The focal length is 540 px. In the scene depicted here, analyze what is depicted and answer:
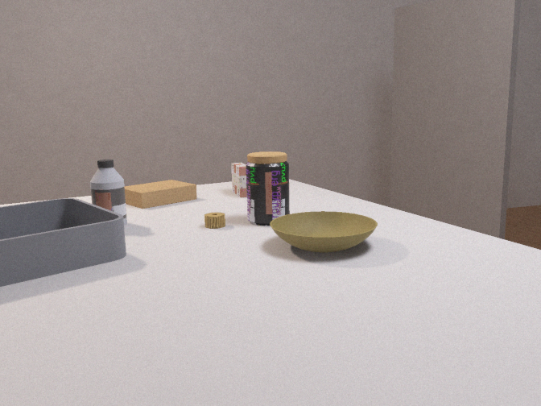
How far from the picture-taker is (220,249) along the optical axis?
906 mm

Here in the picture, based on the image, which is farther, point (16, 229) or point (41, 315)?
point (16, 229)

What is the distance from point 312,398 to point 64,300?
384 millimetres

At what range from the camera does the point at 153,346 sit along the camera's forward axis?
565 millimetres

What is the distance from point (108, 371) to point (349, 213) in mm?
562

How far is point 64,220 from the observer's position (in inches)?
40.84

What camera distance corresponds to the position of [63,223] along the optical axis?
1038mm

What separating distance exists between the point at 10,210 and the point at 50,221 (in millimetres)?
74

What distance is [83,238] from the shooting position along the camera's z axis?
2.685 ft

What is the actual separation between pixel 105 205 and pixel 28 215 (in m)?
0.136

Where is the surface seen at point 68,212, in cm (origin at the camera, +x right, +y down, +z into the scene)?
(-38.2, 1.7, 103.5)

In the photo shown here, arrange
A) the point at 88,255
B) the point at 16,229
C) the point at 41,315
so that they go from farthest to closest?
the point at 16,229 → the point at 88,255 → the point at 41,315

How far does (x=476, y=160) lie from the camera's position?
8.126 ft

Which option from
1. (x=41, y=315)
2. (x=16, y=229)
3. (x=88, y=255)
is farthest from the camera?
(x=16, y=229)

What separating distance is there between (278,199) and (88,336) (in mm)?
520

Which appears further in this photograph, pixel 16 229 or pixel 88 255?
pixel 16 229

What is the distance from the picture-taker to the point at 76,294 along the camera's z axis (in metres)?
0.718

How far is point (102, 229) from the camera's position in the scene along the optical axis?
2.743ft

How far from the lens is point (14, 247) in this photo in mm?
757

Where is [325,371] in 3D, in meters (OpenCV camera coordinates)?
(0.052, 0.158, 0.506)

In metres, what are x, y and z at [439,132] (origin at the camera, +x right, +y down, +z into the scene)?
(0.838, -0.348, 2.666)

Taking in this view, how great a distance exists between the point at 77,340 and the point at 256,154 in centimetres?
56.0
